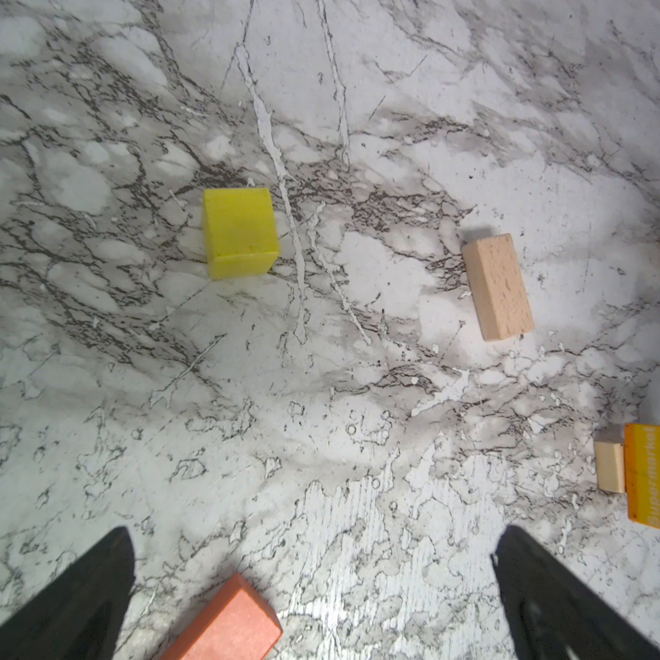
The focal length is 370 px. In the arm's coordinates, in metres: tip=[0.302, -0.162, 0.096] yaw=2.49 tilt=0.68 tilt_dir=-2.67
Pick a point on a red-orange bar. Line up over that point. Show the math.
Red-orange bar: at (231, 623)
Spot straight below the gripper: (246, 476)
Gap right in the picture ≈ -0.007 m
Gap up in the picture ≈ -0.053 m
Picture right, in the arm's axes = (cos(yaw), sin(yaw)) = (cos(2.49), sin(2.49)) = (-0.795, 0.606)
Picture up, in the arm's axes = (-sin(yaw), cos(yaw)) = (-0.606, -0.795)
Move = gap right × picture right + gap up × picture up = -0.007 × (-0.795, 0.606) + (-0.053) × (-0.606, -0.795) = (0.038, 0.038) m
Goal = tip + move = (0.302, -0.162) + (0.038, 0.038) = (0.340, -0.124) m
Length of the move = √(0.038² + 0.038²) = 0.054 m
Lined up before moving (within 0.02 m)? 0.054 ≥ 0.02, so no
